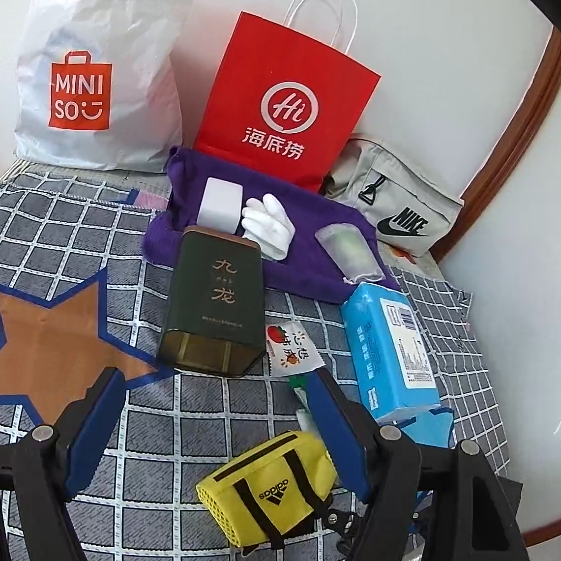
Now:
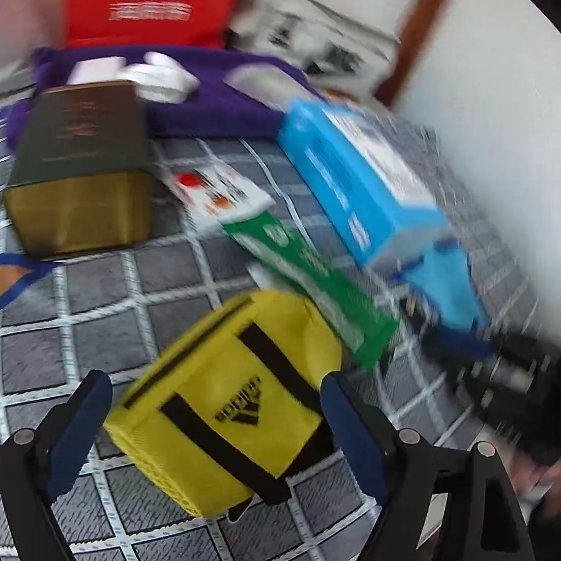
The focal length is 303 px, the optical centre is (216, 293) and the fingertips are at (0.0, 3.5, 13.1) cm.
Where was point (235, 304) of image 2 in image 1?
[286, 436]
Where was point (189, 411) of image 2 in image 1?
[247, 489]
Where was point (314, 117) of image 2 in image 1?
[371, 303]
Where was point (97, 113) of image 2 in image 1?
[234, 278]
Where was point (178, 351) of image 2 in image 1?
[250, 455]
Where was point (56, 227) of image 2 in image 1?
[181, 345]
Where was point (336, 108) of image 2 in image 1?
[391, 290]
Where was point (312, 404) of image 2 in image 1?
[310, 502]
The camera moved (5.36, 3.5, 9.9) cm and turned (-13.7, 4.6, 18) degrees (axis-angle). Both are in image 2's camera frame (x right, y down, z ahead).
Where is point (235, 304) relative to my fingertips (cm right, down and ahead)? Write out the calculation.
In image 1: (286, 436)
Lens distortion: too large to triangulate
Depth by eye ~ 14.5 cm
Right of the camera = (x - centre x) * depth / focal length = (235 - 216) * 14.5 / 303 = 0.9 cm
Down from the camera = (y - centre y) * depth / focal length = (304 - 293) * 14.5 / 303 = 0.5 cm
Offset = (right, down, depth) - fingertips = (0.9, 0.5, 14.5) - (0.0, 3.5, 13.1) = (0.9, -3.0, 1.4) cm
Between the fingers? no
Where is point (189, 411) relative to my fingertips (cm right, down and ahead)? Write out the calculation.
In image 1: (247, 489)
Lens distortion: too large to triangulate
Depth by eye ~ 11.8 cm
Right of the camera ~ -1.1 cm
Down from the camera ~ 4.9 cm
Offset = (right, down, depth) - fingertips = (-1.1, 4.9, 11.8) - (0.0, 3.5, 13.1) = (-1.1, 1.4, -1.3) cm
Between the fingers? maybe
